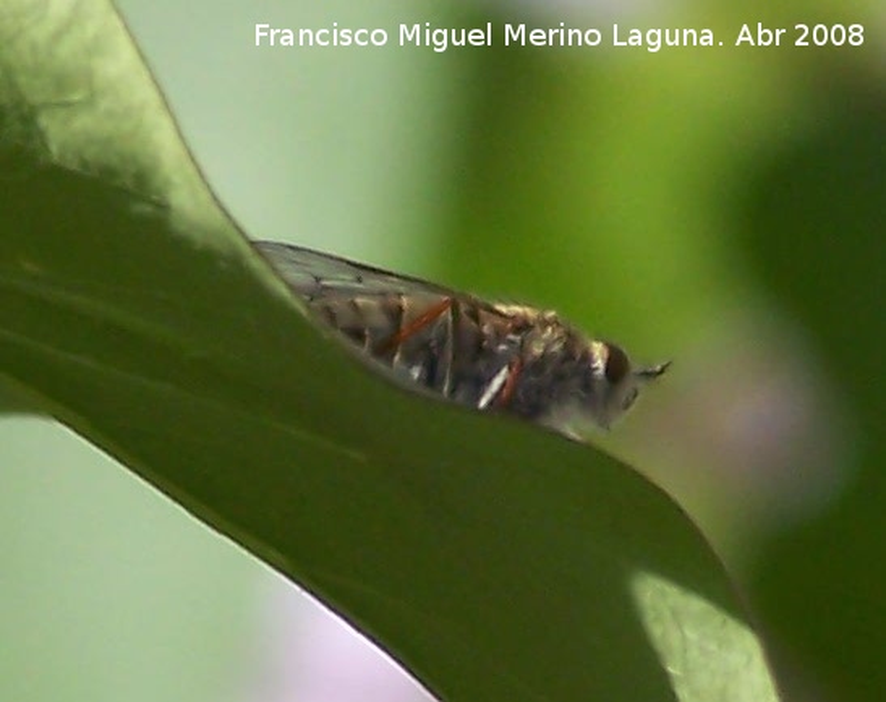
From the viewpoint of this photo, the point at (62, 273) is 3.0 centimetres away.
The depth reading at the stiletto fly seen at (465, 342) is 5.4 centimetres.
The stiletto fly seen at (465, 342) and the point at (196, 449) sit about 2.3 centimetres from each other.
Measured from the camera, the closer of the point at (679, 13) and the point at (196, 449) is the point at (196, 449).
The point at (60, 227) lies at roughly 3.0 centimetres from the camera.
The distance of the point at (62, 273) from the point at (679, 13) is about 5.0 centimetres.
